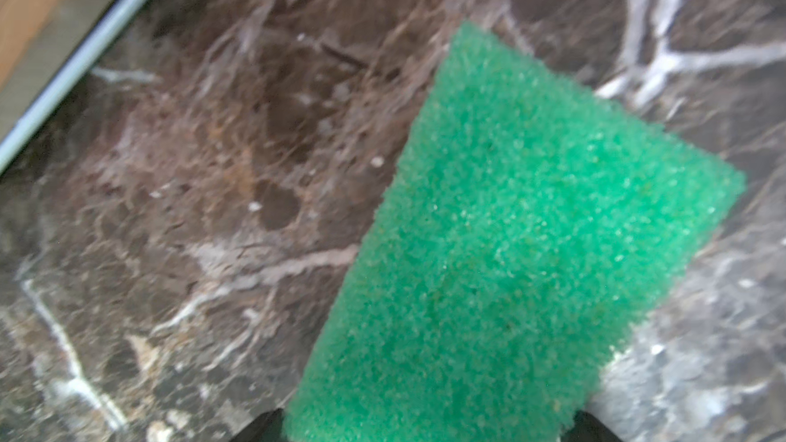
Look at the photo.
Q: Say whether the green sponge is left of the gripper.
A. Yes
B. No
A: B.
Q: How far does the TCP still need to travel forward to reach the level of the green sponge?
A: 0.7cm
Q: Measure how far the green sponge sits above or below the gripper's centerline in the wrist view.
A. down 7.4cm
B. up 7.4cm
A: B.
